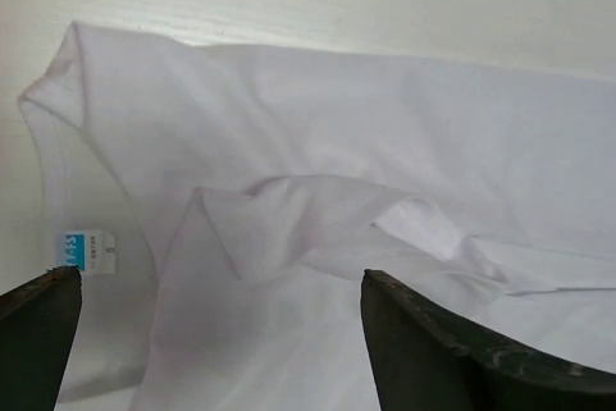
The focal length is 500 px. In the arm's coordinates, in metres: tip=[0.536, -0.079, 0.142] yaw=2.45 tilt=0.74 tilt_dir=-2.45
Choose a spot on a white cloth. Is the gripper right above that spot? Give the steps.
White cloth: at (281, 173)
Where the gripper would land: (188, 217)
Offset right in the picture ≈ 0.051 m
Offset up in the picture ≈ 0.024 m
Picture right, in the arm's axes = (cos(yaw), sin(yaw)) = (cos(2.45), sin(2.45)) = (-0.770, 0.638)
Picture up, in the arm's axes = (-sin(yaw), cos(yaw)) = (-0.638, -0.770)
Move = offset right * picture right + offset up * picture up = 0.051 * (-0.770, 0.638) + 0.024 * (-0.638, -0.770) = (-0.055, 0.014) m
Target = tip + move = (0.536, -0.079) + (-0.055, 0.014) = (0.481, -0.065) m
Distance to move = sqrt((-0.055)^2 + 0.014^2) = 0.057 m
Lined up (within 0.02 m)? 0.057 >= 0.02, so no
